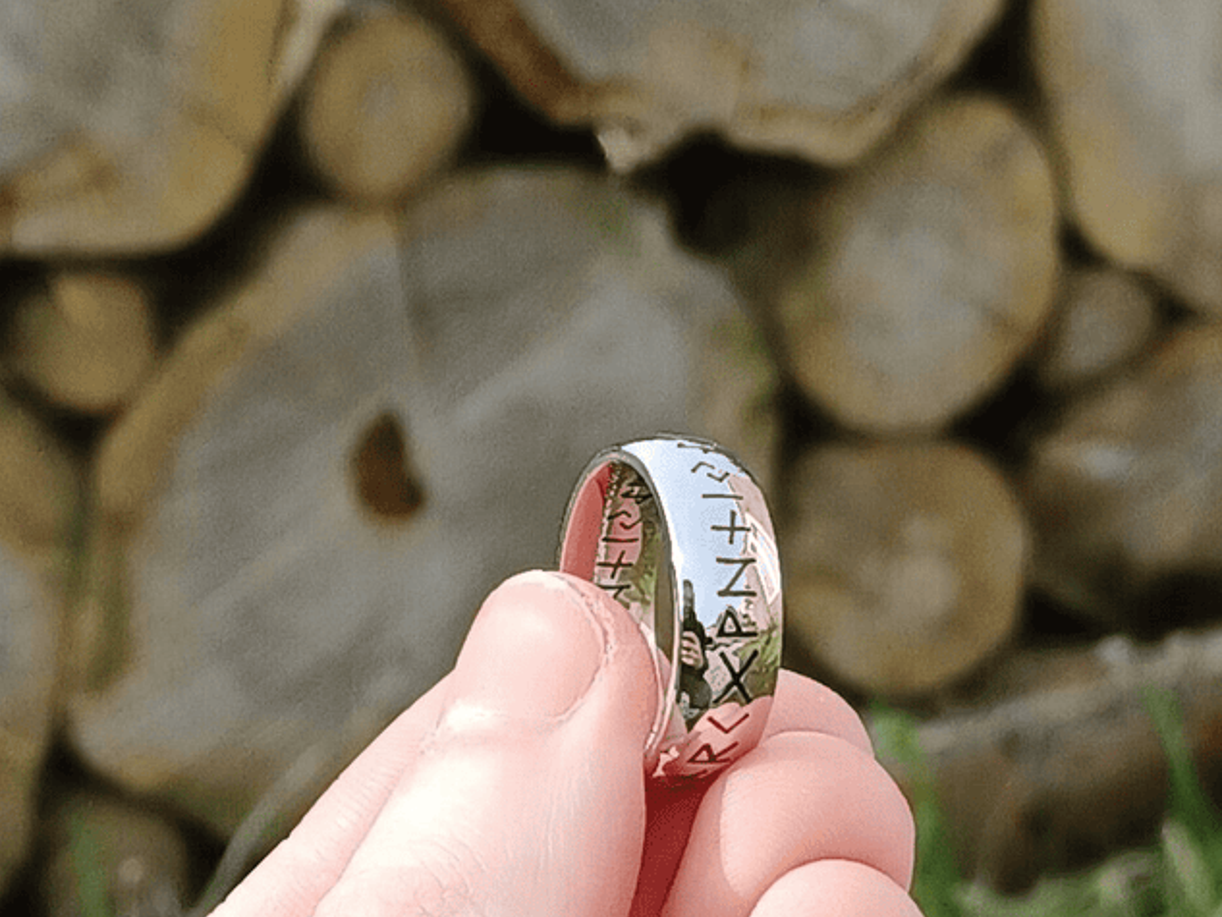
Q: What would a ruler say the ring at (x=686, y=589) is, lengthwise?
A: 2cm
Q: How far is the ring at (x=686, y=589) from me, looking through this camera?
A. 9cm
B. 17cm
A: B
